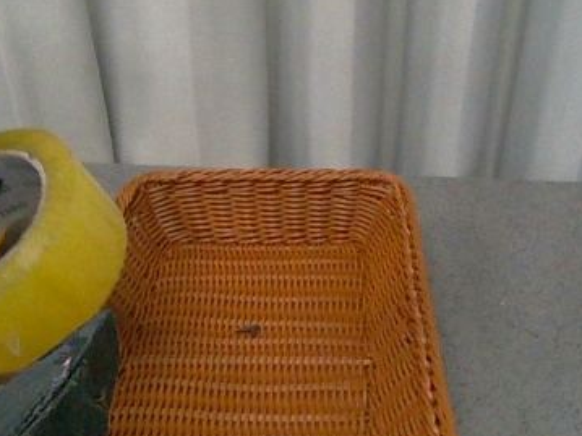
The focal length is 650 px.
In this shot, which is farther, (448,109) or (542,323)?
(448,109)

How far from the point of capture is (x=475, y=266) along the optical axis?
56.3 centimetres

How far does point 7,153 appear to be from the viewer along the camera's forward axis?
325mm

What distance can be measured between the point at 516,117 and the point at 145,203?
0.403 meters

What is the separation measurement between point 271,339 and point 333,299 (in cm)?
6.3

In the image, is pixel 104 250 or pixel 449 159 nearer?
pixel 104 250

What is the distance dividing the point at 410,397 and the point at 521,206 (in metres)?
0.336

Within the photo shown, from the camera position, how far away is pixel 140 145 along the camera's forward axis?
718 millimetres

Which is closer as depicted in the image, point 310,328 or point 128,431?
point 128,431

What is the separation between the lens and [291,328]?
48.1 centimetres

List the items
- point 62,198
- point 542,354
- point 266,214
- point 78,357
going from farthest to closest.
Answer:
point 266,214 → point 542,354 → point 62,198 → point 78,357

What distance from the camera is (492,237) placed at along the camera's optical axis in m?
0.600

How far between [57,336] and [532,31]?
0.538 m

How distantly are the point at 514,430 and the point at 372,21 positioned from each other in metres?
0.388

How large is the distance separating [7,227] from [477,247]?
15.67 inches

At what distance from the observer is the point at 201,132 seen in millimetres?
678

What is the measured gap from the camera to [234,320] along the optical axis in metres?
0.488

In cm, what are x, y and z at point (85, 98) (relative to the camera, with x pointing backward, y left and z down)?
(-67.3, 21.3, -12.5)

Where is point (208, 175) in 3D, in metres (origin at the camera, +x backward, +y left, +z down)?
(-0.556, 0.070, -0.036)

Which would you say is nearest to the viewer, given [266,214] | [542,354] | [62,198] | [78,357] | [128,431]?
[78,357]

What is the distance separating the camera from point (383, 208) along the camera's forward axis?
21.44 inches

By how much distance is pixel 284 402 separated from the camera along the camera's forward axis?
424 mm

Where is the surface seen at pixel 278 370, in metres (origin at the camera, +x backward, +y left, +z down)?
(-0.446, 0.008, 0.103)
